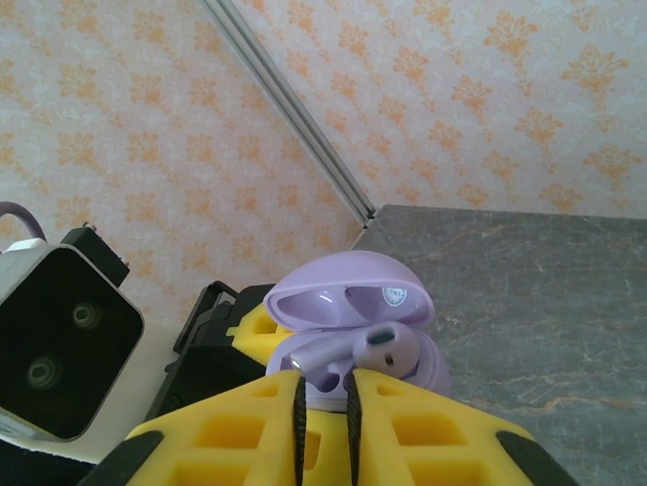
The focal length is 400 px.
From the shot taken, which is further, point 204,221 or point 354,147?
point 354,147

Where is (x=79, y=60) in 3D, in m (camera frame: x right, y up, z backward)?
(-0.360, 0.260, -0.568)

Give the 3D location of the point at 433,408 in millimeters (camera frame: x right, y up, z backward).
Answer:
(19, -30, -71)

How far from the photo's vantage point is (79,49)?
0.57m

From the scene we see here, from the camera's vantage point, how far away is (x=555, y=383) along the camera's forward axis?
1.440 ft

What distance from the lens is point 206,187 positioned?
0.70m

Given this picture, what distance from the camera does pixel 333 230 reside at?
892 mm

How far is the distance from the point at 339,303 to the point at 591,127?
0.49 meters

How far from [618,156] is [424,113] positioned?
0.26 m

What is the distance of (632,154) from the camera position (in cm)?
45.7

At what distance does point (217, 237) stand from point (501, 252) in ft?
1.59

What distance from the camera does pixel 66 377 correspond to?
0.341ft

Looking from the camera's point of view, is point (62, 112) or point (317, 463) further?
point (62, 112)

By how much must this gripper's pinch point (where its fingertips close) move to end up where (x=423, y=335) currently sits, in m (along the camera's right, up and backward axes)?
(0.024, 0.011, -0.008)

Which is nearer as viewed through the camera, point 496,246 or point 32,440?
point 32,440

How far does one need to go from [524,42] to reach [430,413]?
1.591 ft

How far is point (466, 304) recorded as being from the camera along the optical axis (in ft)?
1.89

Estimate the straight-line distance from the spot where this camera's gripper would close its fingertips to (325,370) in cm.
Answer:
1.2

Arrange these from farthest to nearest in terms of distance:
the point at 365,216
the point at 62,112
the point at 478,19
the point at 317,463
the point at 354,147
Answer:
the point at 365,216
the point at 354,147
the point at 62,112
the point at 478,19
the point at 317,463

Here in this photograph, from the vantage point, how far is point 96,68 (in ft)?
1.91

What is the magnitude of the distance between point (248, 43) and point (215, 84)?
0.309 feet

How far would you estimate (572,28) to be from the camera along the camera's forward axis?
1.299ft

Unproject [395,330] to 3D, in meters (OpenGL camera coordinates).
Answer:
(0.017, -0.023, -0.098)

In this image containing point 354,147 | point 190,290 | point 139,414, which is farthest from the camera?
point 354,147

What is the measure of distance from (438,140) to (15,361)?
24.44 inches

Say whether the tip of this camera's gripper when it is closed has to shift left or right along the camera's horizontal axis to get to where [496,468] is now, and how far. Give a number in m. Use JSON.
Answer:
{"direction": "right", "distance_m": 0.023}

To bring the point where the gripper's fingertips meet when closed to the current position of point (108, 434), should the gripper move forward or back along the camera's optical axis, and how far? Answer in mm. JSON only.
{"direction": "forward", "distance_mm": 22}
